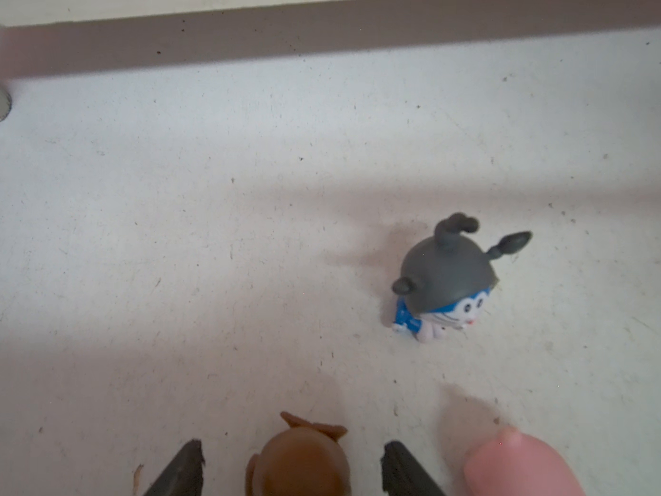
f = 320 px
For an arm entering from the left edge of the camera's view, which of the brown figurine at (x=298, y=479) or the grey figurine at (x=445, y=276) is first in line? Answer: The brown figurine
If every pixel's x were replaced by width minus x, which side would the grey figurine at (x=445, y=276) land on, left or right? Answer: Left
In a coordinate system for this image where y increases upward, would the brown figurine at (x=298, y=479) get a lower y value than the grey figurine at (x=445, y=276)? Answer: Yes
